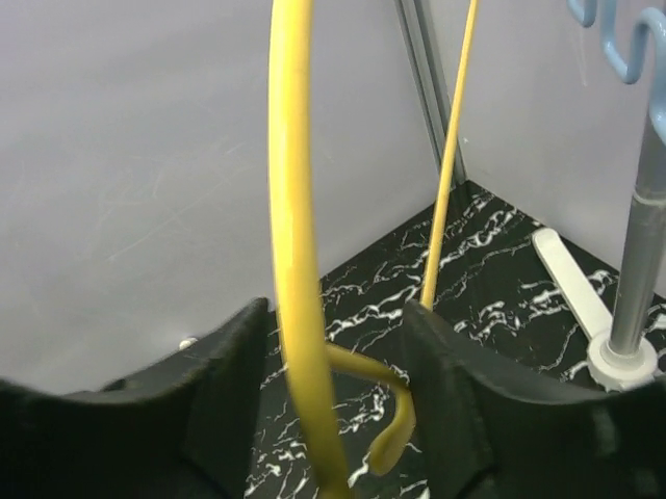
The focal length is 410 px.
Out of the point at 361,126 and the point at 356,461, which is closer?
the point at 356,461

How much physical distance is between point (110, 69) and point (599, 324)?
0.58 metres

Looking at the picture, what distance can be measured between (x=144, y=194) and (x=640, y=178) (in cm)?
49.4

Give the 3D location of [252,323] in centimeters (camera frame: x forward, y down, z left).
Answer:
(12.9, 2.2, 2.7)

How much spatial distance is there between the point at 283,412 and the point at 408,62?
0.50 m

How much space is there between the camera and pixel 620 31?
1.034 feet

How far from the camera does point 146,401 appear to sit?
0.201 ft

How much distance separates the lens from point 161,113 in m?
0.46

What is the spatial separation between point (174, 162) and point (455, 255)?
0.40 meters

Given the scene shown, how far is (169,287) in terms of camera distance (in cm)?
58.3

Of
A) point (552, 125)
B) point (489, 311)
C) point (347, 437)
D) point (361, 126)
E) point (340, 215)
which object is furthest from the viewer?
point (340, 215)

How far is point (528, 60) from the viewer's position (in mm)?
417

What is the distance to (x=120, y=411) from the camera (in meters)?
0.05

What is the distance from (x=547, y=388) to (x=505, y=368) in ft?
0.05

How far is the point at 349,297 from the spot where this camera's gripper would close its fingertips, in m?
0.47

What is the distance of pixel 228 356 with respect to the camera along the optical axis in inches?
4.05

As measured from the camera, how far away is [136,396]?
2.51 inches

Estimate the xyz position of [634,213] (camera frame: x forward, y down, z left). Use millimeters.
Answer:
(257, -26, -189)

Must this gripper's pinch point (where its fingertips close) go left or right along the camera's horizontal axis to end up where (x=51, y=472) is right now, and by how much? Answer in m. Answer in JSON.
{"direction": "left", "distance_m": 0.031}

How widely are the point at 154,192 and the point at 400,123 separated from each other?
1.156 feet

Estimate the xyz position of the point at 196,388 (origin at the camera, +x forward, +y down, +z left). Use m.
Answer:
(0.081, 0.027, 0.028)

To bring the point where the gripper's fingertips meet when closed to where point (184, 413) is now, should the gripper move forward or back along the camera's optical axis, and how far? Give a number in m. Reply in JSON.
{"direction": "back", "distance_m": 0.074}

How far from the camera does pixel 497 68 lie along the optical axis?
1.515 ft

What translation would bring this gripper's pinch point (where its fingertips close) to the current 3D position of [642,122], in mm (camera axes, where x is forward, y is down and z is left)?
(198, -133, -265)

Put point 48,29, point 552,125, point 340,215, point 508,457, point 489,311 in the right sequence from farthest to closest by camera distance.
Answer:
point 340,215
point 489,311
point 552,125
point 48,29
point 508,457

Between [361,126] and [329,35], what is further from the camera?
[361,126]

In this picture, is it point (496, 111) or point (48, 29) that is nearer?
point (48, 29)
